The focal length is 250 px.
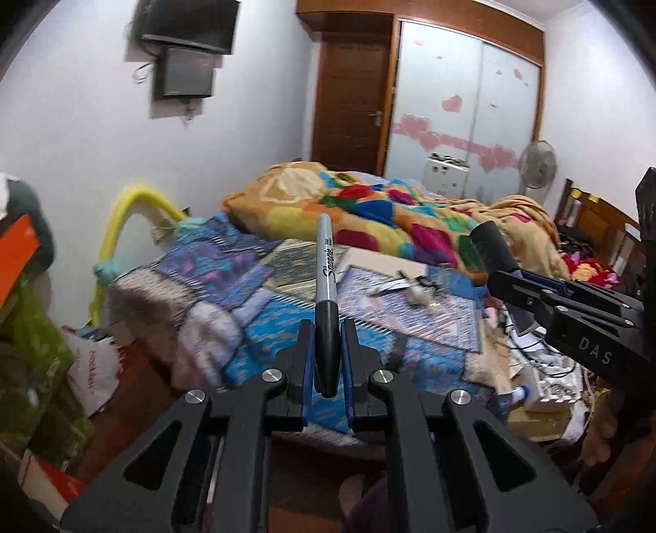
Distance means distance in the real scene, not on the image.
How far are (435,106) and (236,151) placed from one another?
1772 mm

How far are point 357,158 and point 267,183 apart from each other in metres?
2.233

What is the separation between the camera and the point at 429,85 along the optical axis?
1725 mm

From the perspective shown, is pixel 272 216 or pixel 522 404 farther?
pixel 272 216

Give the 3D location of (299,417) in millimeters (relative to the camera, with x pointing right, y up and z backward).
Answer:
(-8, -44, -63)

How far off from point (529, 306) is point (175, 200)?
5.066ft

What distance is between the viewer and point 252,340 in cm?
41.2

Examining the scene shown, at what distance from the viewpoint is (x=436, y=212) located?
823mm

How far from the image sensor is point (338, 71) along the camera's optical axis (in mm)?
2340

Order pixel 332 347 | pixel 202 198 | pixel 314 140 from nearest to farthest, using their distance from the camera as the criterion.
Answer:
pixel 332 347 < pixel 202 198 < pixel 314 140

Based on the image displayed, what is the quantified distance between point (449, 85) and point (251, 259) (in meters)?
2.332

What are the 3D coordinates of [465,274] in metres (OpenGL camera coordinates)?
(0.404, -0.030, -0.665)

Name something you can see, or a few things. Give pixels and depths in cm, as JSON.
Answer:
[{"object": "Sharpie marker", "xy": [326, 282], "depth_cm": 14.2}, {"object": "patterned bedspread", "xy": [254, 328], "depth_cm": 42.7}]

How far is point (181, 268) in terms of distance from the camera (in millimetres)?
493

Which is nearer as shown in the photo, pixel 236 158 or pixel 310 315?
pixel 310 315

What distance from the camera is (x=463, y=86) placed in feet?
5.344

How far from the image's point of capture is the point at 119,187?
81.4 cm

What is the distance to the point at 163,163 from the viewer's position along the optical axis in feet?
3.434
